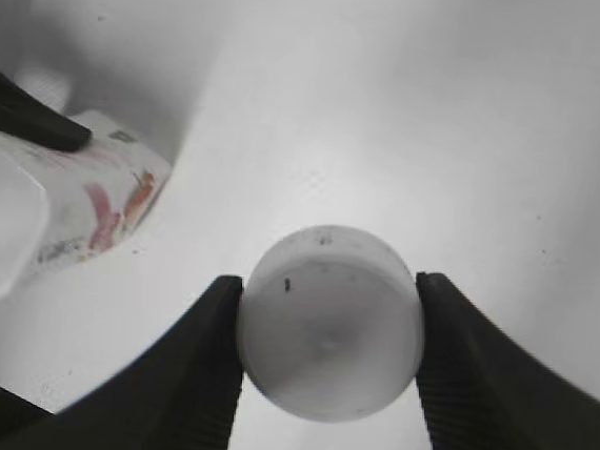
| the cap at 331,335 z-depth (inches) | 3.9 |
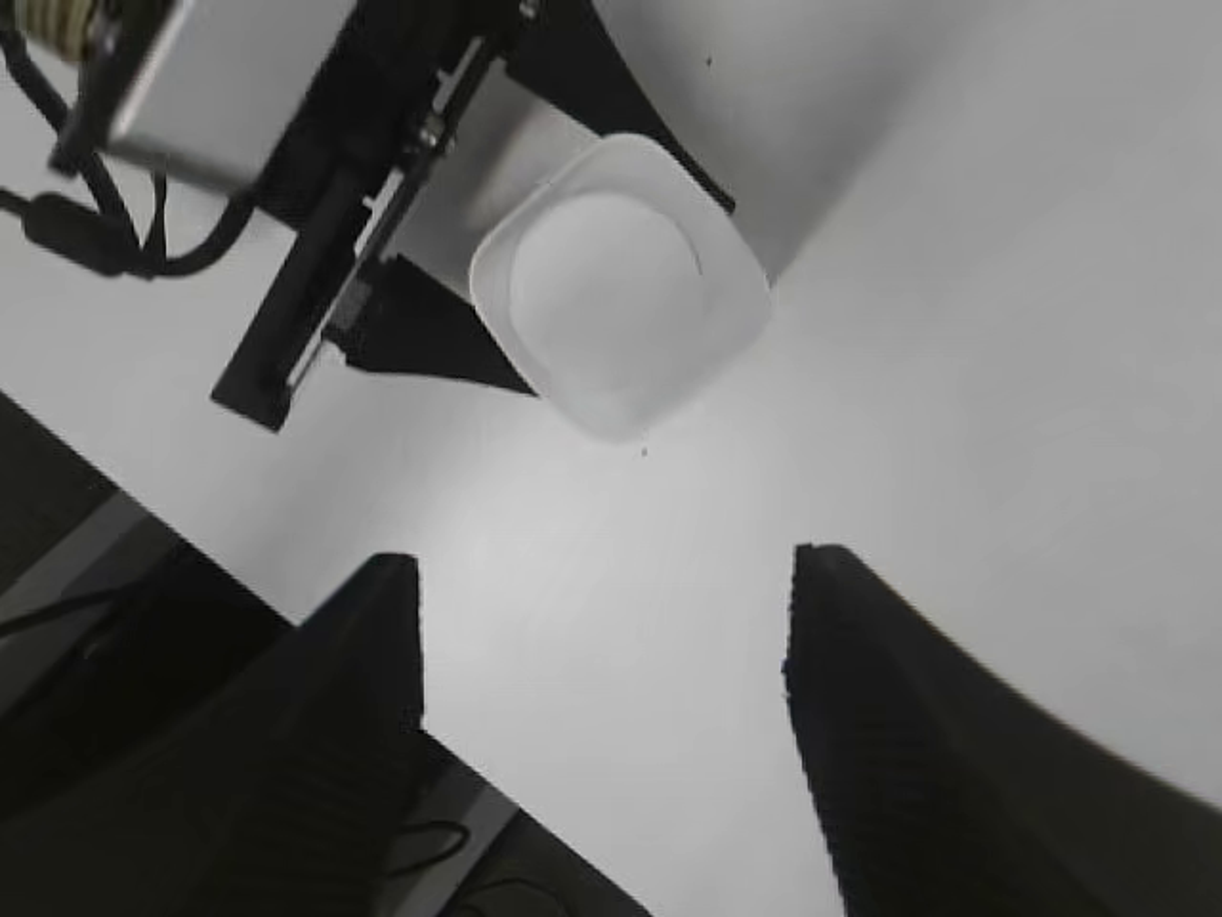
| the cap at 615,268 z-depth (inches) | 6.9 |
